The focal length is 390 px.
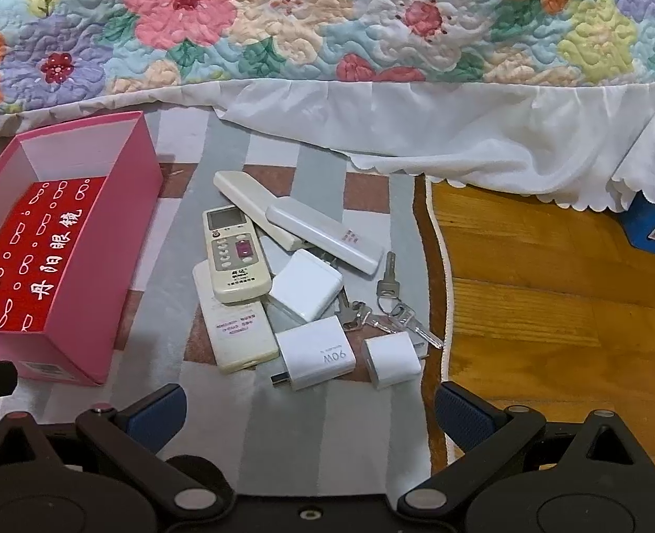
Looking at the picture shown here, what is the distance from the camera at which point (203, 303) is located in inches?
13.10

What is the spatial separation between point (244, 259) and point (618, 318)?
17.11 inches

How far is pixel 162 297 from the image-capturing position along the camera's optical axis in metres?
0.356

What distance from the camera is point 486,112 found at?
1.339 feet

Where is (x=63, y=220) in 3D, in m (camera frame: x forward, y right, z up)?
(0.389, -0.314, 0.063)

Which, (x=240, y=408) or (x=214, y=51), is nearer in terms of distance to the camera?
(x=240, y=408)

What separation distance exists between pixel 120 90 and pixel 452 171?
0.438 m

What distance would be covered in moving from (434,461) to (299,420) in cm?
11.2

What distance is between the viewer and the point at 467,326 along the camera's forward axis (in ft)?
1.182

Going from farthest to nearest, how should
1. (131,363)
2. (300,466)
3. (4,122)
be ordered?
(4,122)
(131,363)
(300,466)

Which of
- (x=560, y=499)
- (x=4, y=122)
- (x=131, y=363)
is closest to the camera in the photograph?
(x=560, y=499)

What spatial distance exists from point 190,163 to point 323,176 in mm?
171

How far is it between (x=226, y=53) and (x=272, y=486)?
465 mm

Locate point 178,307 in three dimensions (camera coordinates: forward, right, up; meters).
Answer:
(0.350, -0.141, -0.038)

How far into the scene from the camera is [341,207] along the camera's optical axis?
43.4 cm

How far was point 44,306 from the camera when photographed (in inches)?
12.58

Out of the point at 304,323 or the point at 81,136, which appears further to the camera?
the point at 81,136

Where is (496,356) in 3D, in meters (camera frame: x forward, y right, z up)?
(0.344, 0.163, -0.083)

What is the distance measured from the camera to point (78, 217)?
1.290ft

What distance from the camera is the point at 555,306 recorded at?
1.247 ft

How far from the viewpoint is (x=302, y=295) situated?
0.326 metres

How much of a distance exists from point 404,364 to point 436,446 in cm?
7.1

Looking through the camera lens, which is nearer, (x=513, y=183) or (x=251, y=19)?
(x=251, y=19)
